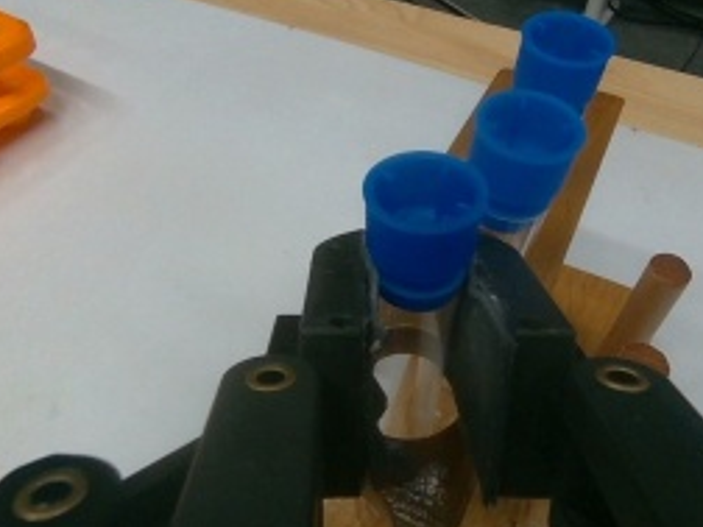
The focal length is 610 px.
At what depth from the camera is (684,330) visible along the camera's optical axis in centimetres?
21.3

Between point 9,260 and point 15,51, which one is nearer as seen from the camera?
point 9,260

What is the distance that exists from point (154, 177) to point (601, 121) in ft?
0.64

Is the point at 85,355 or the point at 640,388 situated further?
the point at 85,355

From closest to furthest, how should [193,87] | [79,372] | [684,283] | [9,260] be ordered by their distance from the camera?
[684,283] < [79,372] < [9,260] < [193,87]

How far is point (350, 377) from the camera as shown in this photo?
0.08 metres

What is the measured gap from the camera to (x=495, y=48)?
0.38m

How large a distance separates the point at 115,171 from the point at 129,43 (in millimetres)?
118

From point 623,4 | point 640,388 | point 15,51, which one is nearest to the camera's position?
point 640,388

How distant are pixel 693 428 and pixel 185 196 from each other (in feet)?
0.77

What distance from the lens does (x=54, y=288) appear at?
0.23 m

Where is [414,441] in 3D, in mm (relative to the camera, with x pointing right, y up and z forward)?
(9, -27, 92)

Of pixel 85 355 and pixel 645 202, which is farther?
pixel 645 202

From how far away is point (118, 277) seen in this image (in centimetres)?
23.5

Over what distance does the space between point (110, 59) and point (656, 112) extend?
1.006 ft

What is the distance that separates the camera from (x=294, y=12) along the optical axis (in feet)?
1.36

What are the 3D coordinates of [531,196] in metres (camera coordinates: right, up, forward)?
(0.023, 0.009, 0.078)

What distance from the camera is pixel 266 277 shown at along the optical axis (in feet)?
0.77

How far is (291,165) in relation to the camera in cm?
27.6

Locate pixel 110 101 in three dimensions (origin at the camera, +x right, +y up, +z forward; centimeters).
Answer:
(-12.6, 8.4, 31.3)

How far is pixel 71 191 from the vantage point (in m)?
0.27

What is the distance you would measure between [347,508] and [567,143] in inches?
4.64

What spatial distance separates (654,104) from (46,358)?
32.6 cm
